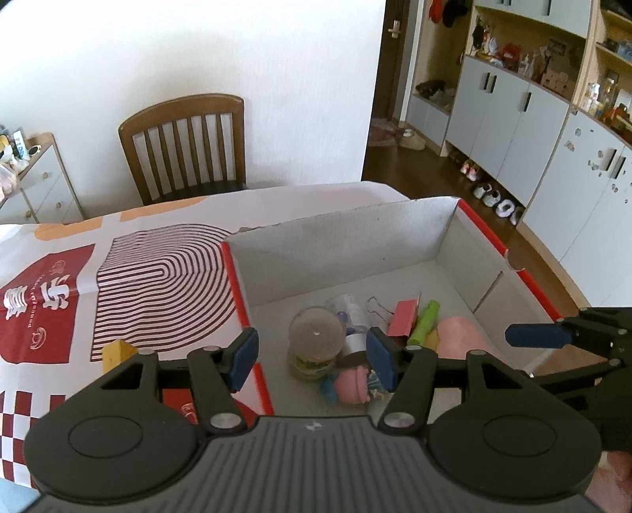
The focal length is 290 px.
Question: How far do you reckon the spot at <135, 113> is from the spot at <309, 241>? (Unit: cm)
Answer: 90.9 cm

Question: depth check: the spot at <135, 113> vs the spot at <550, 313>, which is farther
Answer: The spot at <135, 113>

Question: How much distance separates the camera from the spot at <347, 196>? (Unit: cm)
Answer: 49.7 cm

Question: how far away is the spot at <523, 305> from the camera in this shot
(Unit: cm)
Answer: 25.5 cm

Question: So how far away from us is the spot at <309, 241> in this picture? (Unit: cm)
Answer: 29.6 cm

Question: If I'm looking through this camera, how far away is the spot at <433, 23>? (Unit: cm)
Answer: 189.0 cm

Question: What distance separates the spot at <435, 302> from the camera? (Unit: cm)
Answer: 33.1 cm

